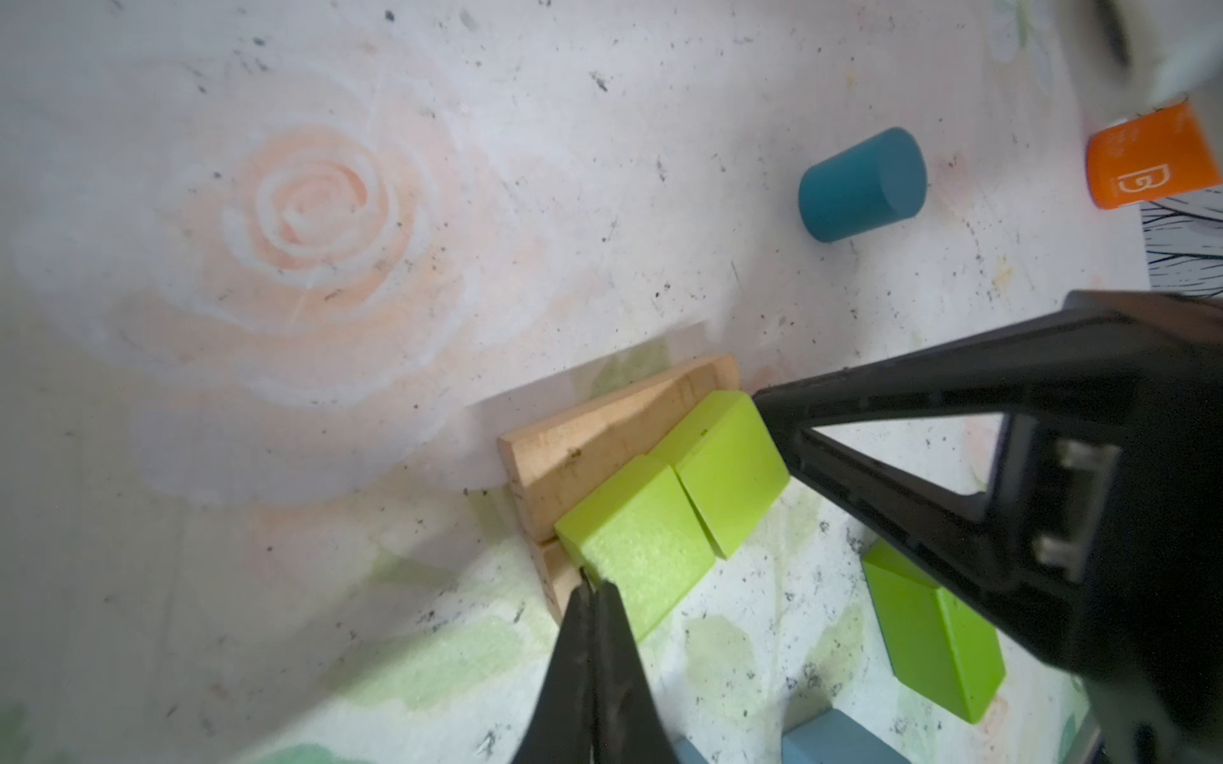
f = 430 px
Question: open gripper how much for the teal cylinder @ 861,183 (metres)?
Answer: 0.028 m

